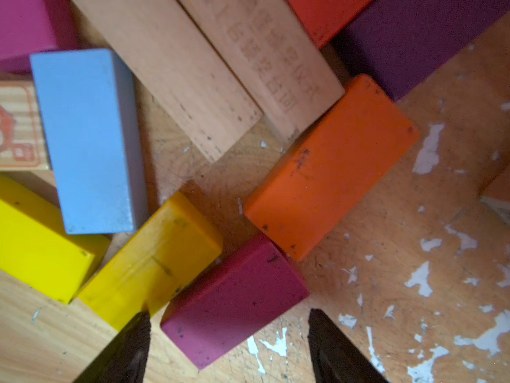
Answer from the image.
### Want the light blue plank at (85,79) closer to the image centre? Push it from which side, right or left?
A. left
B. right
A. left

### Which side of the frame, right or left, holds the purple plank at (402,36)?
A. right
B. left
A. right

### If the image were flipped only top to bottom, which side of the purple plank at (402,36) would the magenta block at (256,285) be on, left or right?
A. left
B. right
A. left

### Splitting the picture with one vertical line so the light blue plank at (85,79) and the yellow block at (1,221) land on different sides, which side gets the light blue plank at (85,79): right or left?
A. right
B. left
A. right

### Moving leftward in the image from the yellow block at (1,221), is the gripper heading toward or away from the magenta block at (256,285)?
A. away from
B. toward
A. away from

